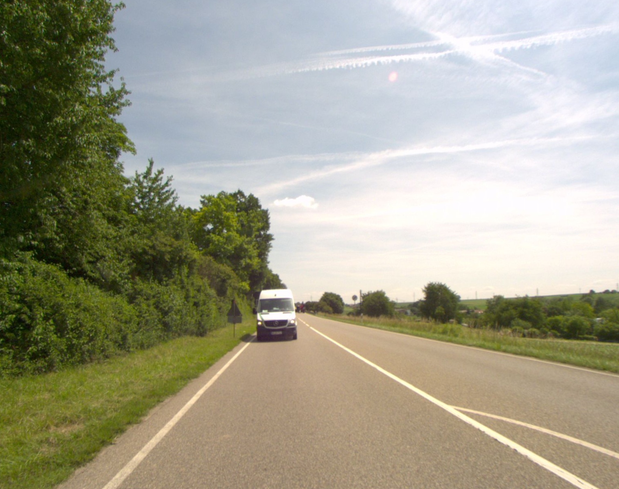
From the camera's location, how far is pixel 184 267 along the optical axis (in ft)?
60.9

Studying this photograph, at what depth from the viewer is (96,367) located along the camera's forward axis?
9.62m

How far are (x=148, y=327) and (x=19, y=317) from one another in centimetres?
634

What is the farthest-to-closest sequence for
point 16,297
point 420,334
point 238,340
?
point 420,334 > point 238,340 > point 16,297

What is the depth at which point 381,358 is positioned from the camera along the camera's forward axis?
11.7 m

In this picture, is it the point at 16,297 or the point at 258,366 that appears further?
the point at 258,366

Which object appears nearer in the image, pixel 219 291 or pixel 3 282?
pixel 3 282

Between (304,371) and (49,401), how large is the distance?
557 centimetres

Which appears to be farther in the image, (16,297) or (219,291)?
(219,291)

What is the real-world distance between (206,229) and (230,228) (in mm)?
3857

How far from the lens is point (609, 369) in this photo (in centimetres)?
912

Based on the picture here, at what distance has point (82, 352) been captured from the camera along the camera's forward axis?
893 cm

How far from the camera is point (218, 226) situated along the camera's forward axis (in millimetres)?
47937

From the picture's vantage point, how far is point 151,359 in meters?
11.0

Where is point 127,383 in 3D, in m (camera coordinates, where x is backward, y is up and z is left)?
(-7.62, -3.05, 4.07)

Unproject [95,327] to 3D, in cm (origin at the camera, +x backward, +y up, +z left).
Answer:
(-957, -224, 588)

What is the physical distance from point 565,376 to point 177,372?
9.47 metres

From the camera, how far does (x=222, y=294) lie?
3050cm

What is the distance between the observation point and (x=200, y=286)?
22.5 metres

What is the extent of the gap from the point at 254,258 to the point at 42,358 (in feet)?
133

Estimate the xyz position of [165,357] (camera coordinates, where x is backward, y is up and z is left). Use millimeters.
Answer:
(-11697, -3741, 4873)

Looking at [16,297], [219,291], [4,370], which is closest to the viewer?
[4,370]

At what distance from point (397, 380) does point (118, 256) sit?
12114 mm
